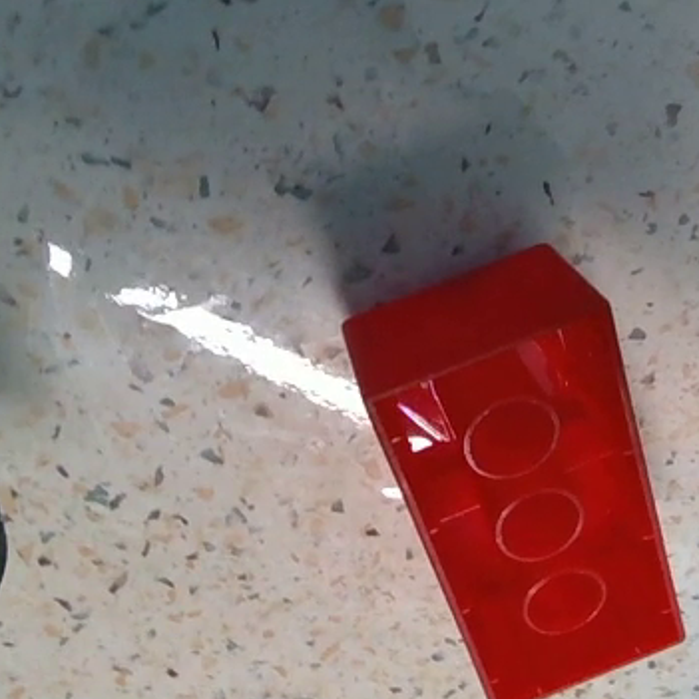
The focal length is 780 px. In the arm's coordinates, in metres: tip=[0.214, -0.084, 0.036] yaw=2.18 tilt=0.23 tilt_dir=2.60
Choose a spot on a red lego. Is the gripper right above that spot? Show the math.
Red lego: at (520, 478)
Going straight down, the gripper lands at: (335, 397)
Gap right in the image ≈ 0.021 m
Gap up in the image ≈ -0.001 m
Image right, in the arm's axes = (cos(yaw), sin(yaw)) = (cos(2.18), sin(2.18)) = (-0.572, 0.820)
Image up, in the arm's axes = (-sin(yaw), cos(yaw)) = (-0.820, -0.572)
Move = gap right × image right + gap up × image up = 0.021 × (-0.572, 0.820) + (-0.001) × (-0.820, -0.572) = (-0.011, 0.018) m
Goal = tip + move = (0.214, -0.084) + (-0.011, 0.018) = (0.203, -0.066) m
Distance to move = √((-0.011)² + 0.018²) = 0.021 m
Lined up (within 0.02 m)? 0.021 ≥ 0.02, so no
